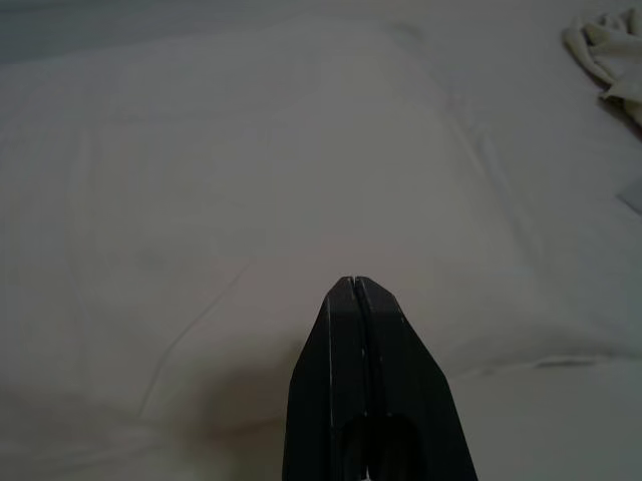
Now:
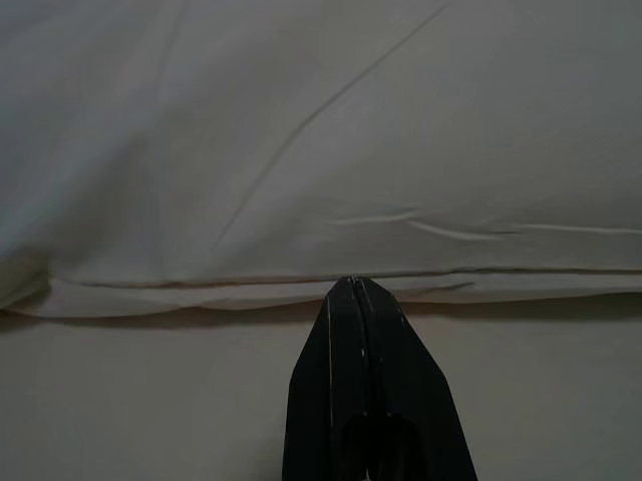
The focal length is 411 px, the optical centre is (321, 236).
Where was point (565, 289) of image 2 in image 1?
hidden
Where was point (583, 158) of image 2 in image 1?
hidden
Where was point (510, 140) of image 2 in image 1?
hidden
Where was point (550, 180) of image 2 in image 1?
hidden
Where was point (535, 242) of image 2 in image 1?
hidden
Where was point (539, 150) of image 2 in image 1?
hidden
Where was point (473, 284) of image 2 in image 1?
hidden
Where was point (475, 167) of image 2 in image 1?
hidden
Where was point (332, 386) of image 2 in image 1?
on the gripper
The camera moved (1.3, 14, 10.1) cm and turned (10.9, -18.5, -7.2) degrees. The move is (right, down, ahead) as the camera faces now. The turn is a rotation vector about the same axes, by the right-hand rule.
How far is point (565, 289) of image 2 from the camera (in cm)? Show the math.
Same point in image 1: hidden, so can't triangulate
Depth by eye ≈ 13.4 cm
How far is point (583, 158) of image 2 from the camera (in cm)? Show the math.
Same point in image 1: hidden, so can't triangulate
Depth by eye ≈ 12.9 cm
